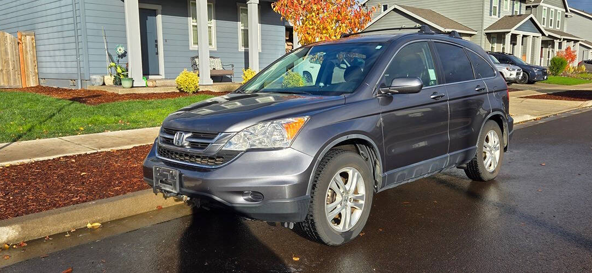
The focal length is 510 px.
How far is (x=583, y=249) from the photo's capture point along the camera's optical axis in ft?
13.4

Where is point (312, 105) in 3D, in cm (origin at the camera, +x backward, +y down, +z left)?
(-415, -25, -13)

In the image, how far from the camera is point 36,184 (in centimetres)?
572

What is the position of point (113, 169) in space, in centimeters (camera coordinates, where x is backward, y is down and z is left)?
(-645, 42, 228)

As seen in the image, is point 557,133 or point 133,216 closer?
point 133,216

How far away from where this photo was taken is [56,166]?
6566 millimetres

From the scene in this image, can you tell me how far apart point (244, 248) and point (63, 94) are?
40.9 feet

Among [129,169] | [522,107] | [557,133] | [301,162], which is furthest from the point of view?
[522,107]

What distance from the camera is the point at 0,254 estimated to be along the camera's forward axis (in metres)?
4.24

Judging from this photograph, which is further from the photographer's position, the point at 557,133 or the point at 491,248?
the point at 557,133

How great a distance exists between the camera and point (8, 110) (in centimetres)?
1114

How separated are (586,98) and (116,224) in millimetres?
18378

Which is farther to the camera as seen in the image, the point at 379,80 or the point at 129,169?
the point at 129,169

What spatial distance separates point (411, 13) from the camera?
3423 centimetres

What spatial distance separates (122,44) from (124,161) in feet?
34.4

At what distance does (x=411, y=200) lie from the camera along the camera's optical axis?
5.59 metres

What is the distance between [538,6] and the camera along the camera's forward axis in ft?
138

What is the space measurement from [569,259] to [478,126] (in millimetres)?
2217

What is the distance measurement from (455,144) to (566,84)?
27.5m

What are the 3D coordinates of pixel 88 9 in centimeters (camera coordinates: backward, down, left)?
(-1541, -380, 618)

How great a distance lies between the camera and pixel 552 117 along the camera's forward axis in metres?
13.5

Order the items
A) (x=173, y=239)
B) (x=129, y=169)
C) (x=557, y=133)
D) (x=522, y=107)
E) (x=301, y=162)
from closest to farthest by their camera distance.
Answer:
1. (x=301, y=162)
2. (x=173, y=239)
3. (x=129, y=169)
4. (x=557, y=133)
5. (x=522, y=107)

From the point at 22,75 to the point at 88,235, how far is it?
15.7 meters
